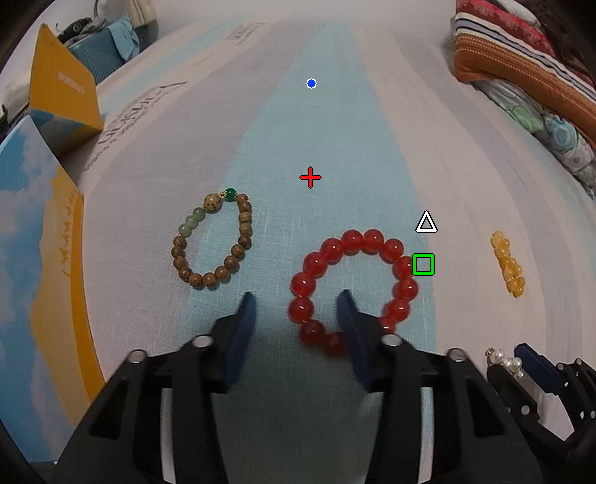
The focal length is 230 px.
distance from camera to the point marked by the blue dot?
27.2cm
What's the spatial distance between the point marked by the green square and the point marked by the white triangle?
3.7cm
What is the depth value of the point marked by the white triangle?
14.7cm
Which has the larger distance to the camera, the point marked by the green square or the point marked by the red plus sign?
the point marked by the red plus sign
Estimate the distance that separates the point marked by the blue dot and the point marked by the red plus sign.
21.3cm
